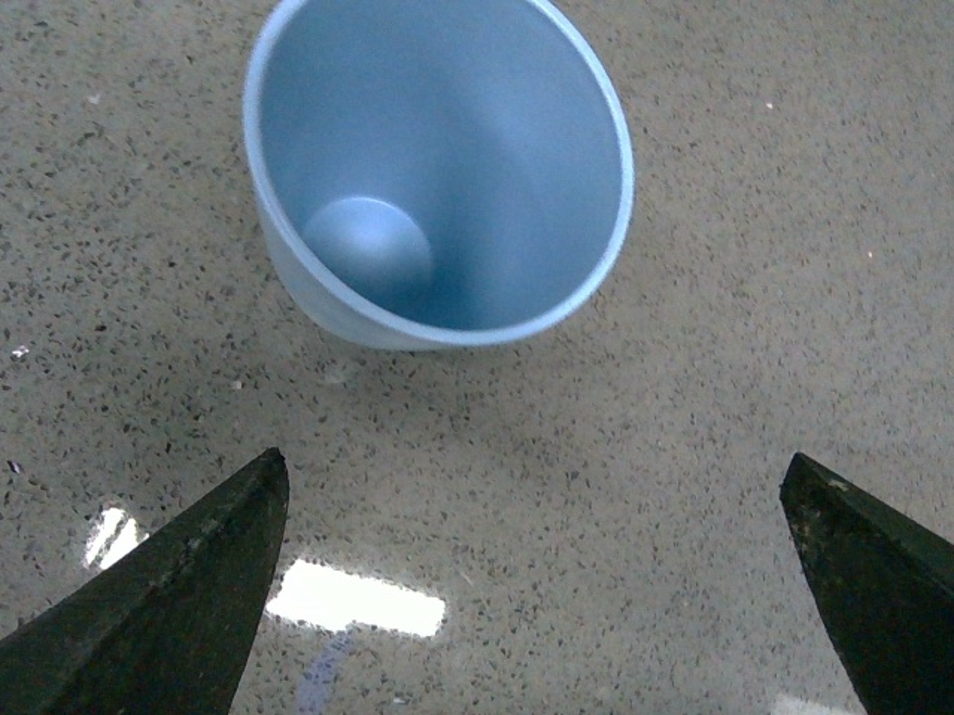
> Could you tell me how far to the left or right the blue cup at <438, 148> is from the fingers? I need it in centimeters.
2.1 centimeters left
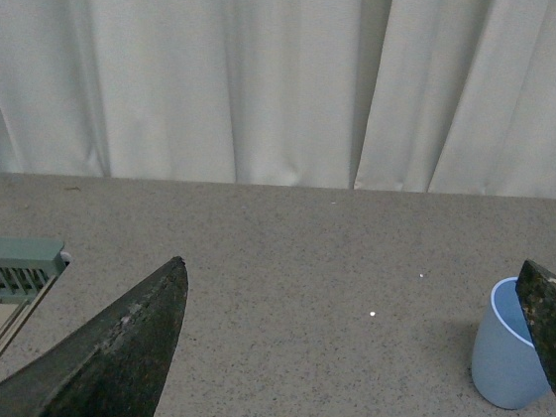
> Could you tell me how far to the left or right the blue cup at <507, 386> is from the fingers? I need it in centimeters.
15.7 centimeters right
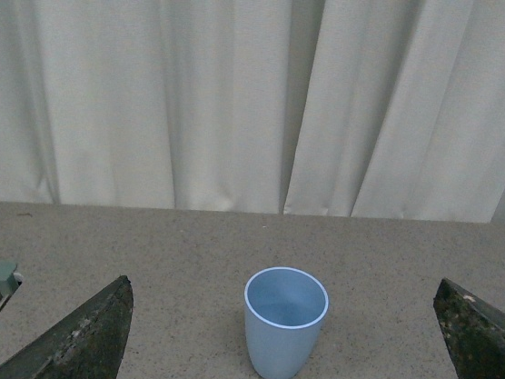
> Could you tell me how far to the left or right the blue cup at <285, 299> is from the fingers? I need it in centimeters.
3.1 centimeters right
